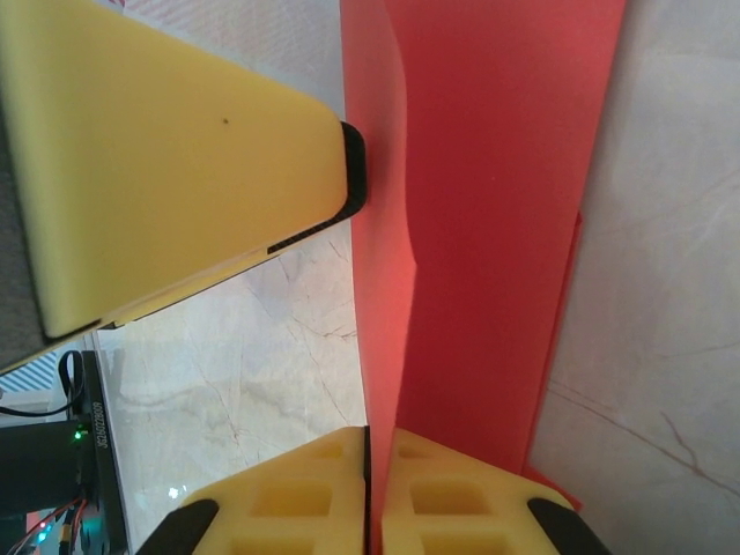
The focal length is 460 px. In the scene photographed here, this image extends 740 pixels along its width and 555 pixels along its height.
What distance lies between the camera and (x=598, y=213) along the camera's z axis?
7.4 centimetres

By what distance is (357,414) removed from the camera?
0.12m

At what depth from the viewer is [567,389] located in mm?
76

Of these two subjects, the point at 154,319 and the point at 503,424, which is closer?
the point at 503,424

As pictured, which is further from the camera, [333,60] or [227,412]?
[227,412]

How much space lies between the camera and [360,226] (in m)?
0.11

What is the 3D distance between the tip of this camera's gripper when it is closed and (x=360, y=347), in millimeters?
31

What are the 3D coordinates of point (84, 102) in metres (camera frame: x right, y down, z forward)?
(-0.024, -0.015, 0.039)

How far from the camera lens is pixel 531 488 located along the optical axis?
0.212 feet

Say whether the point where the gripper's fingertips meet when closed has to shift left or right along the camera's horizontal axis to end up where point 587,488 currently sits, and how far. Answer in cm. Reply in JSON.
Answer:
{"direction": "right", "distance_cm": 3.4}

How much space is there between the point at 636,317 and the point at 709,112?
30 millimetres

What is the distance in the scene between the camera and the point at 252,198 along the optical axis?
53 millimetres

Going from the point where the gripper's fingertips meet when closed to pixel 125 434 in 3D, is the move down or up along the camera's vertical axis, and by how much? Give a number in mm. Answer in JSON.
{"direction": "down", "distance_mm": 71}

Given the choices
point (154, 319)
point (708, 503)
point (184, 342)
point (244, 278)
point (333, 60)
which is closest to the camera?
point (708, 503)

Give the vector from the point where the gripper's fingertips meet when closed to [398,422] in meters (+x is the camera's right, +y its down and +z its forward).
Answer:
(0.006, -0.004, 0.004)

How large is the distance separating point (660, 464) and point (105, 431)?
377 mm

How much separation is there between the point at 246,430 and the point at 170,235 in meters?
0.14

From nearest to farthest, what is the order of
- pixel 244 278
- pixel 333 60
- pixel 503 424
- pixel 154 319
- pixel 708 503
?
pixel 708 503 → pixel 503 424 → pixel 333 60 → pixel 244 278 → pixel 154 319

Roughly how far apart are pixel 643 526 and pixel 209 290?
179 mm

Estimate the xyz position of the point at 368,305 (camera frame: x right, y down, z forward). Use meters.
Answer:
(0.001, 0.007, 0.113)

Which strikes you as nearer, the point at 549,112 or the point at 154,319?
the point at 549,112

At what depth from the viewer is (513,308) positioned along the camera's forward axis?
8.2cm

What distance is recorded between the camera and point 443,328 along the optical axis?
0.297 ft

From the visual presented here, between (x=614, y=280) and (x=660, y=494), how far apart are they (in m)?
0.03

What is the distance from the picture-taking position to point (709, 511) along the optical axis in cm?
6.0

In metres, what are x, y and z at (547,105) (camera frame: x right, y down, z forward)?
(0.032, -0.030, 0.078)

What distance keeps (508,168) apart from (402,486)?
57 millimetres
